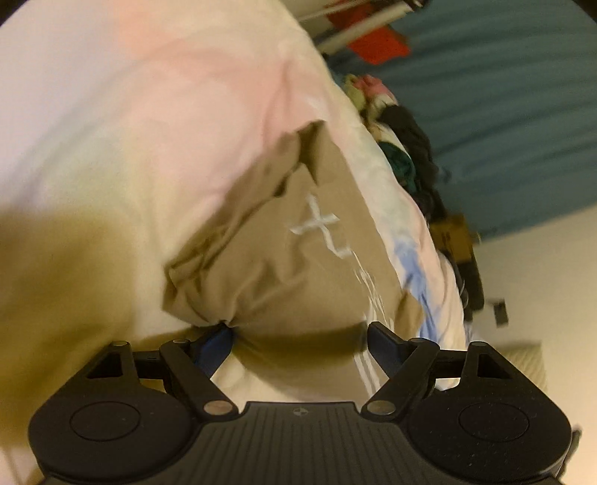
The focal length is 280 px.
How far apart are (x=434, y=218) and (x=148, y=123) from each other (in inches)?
72.33

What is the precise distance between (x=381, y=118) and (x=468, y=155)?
0.731 metres

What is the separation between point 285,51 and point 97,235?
35.1 cm

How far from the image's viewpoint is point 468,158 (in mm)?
1368

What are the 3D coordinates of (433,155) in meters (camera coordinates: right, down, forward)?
(0.788, -0.610, 1.431)

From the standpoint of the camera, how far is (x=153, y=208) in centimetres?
13.5

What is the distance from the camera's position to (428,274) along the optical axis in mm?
616

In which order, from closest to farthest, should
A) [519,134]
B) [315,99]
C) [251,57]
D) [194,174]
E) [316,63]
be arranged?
[194,174] → [251,57] → [315,99] → [316,63] → [519,134]

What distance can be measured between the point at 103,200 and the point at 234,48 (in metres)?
0.209

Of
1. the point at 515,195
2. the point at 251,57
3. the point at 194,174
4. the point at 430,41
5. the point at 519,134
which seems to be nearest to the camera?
the point at 194,174

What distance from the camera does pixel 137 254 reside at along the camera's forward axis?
12.3 cm

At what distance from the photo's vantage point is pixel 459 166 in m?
1.425

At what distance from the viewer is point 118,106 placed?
118mm

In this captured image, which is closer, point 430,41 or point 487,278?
point 430,41

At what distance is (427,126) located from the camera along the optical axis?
1.320m

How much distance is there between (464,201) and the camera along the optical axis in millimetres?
1593

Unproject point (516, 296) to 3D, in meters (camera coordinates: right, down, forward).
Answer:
(1.382, 0.247, 1.371)

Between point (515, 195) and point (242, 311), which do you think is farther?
point (515, 195)

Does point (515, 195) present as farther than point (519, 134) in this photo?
Yes

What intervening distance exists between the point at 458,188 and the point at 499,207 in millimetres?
372

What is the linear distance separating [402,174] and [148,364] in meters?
1.261

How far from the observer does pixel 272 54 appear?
27.4cm

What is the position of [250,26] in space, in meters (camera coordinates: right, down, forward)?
(-0.063, -0.286, 0.247)
